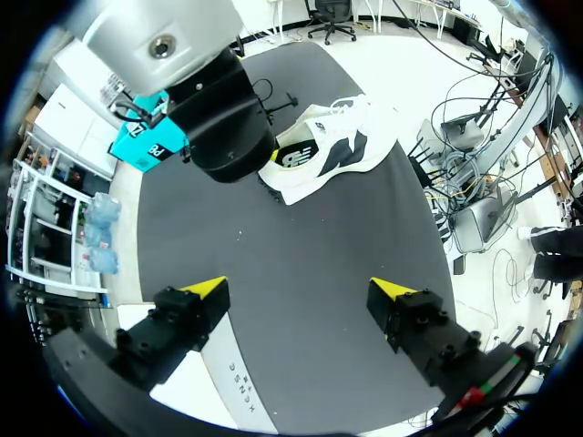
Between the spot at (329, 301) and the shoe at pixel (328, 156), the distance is 22.7 centimetres.
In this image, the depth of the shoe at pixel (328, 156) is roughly 26.9 centimetres.
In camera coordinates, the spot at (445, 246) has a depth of 76.1 centimetres.
